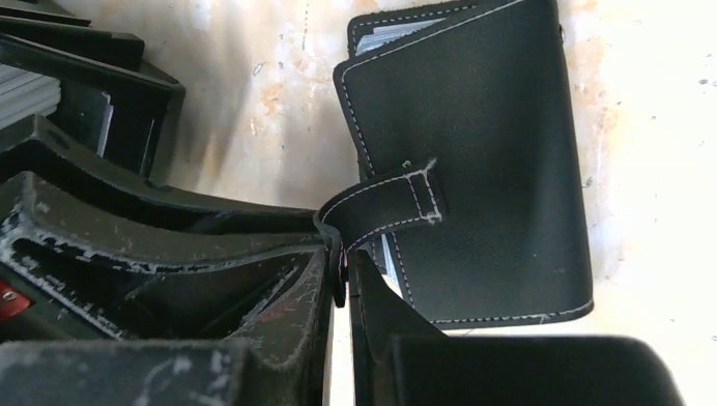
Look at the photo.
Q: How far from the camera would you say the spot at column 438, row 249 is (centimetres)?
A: Approximately 16.0cm
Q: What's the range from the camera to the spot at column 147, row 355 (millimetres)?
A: Approximately 33mm
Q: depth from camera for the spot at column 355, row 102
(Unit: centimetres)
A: Approximately 15.9cm
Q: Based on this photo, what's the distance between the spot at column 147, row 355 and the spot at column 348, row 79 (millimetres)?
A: Approximately 137mm
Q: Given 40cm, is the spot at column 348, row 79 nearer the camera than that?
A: Yes
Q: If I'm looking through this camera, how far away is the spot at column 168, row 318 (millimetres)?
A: Approximately 135mm
